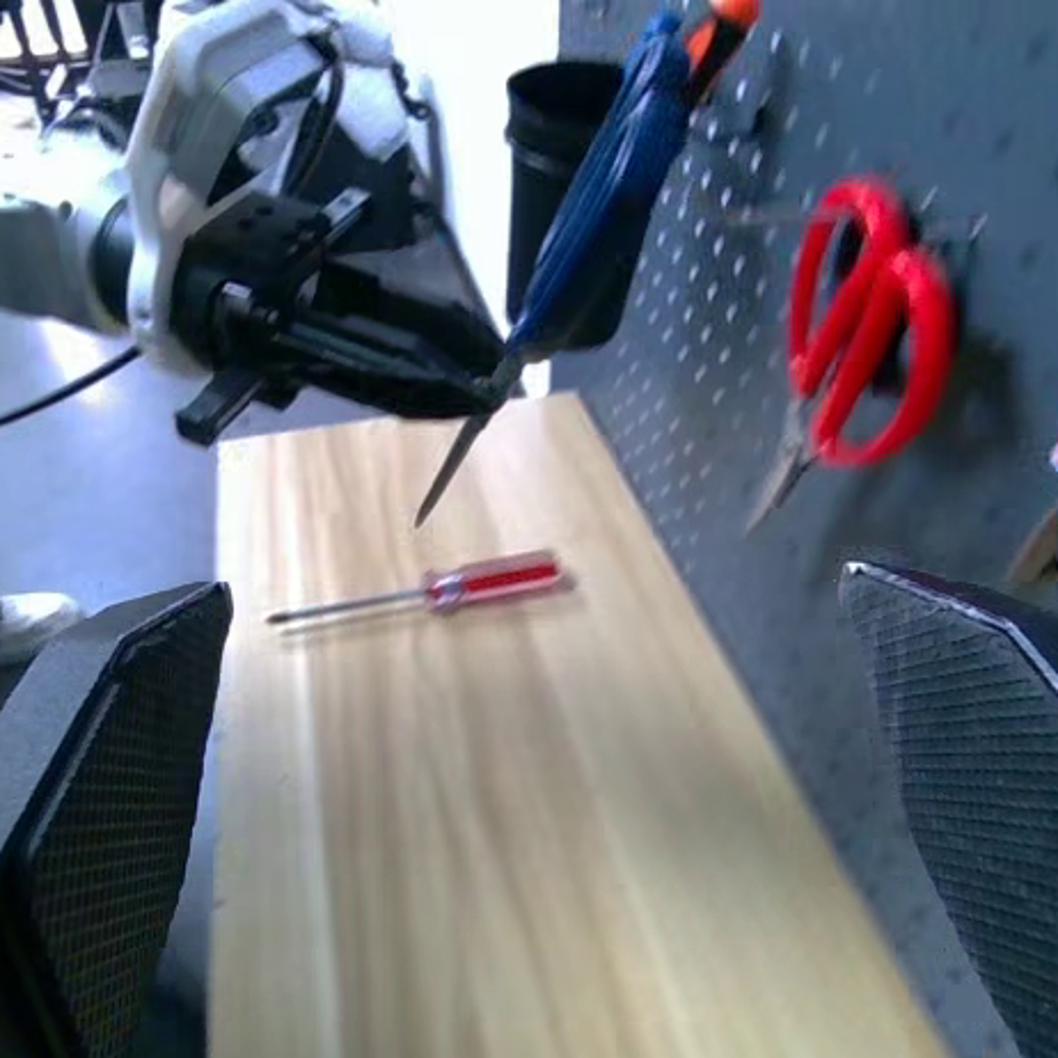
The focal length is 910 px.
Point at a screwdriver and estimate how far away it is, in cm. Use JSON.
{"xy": [527, 573], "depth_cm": 56.8}
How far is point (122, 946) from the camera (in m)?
0.071
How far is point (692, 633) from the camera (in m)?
0.528
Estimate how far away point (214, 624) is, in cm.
9.8
